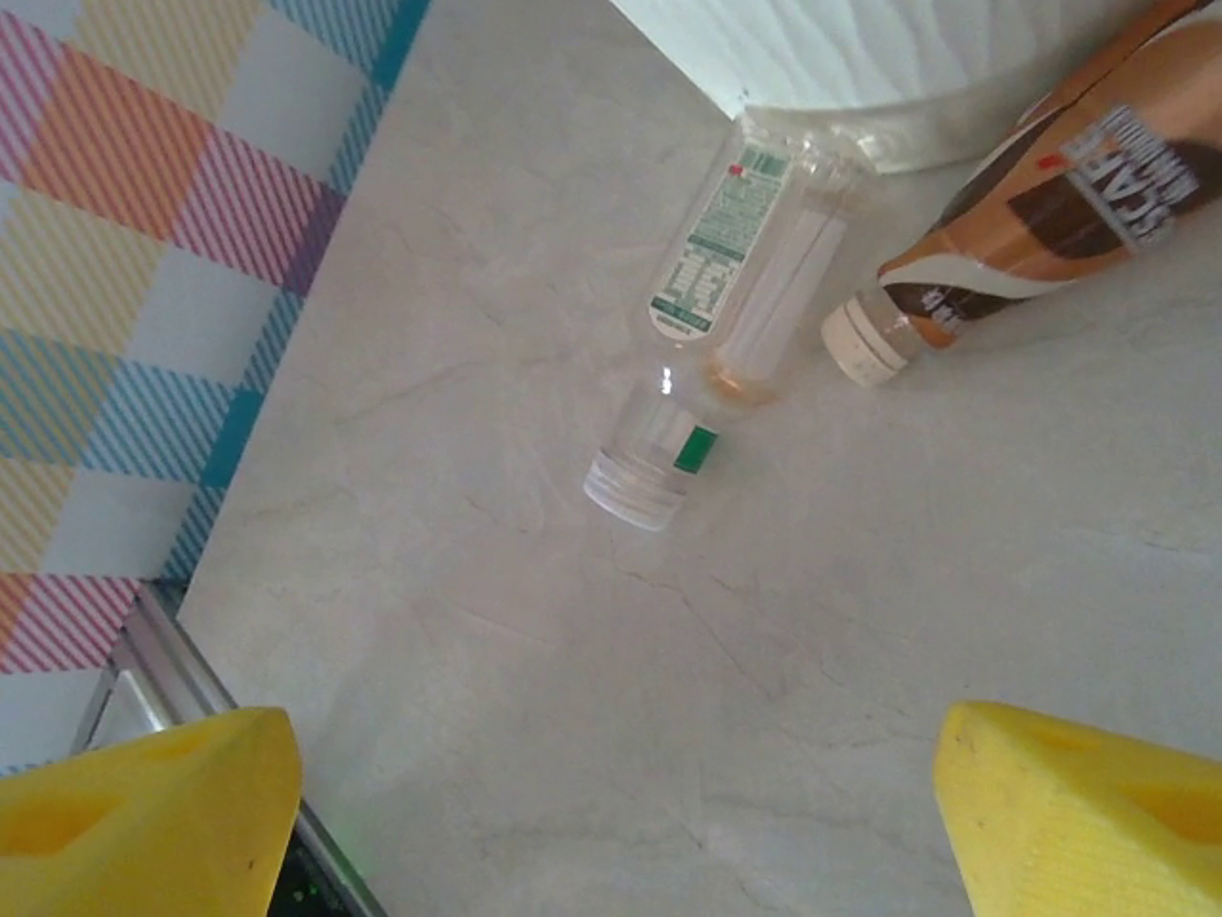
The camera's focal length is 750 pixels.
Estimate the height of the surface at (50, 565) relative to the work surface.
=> 6.8 cm
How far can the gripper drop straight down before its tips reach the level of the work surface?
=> 21.1 cm
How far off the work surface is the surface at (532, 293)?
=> 0.0 cm
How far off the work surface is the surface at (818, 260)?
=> 1.8 cm
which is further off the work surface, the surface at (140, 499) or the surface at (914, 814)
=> the surface at (140, 499)
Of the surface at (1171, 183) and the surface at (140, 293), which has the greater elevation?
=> the surface at (140, 293)
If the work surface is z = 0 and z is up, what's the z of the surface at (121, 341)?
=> 7.8 cm
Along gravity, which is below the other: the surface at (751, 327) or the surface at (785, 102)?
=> the surface at (751, 327)
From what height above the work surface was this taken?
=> 29.3 cm
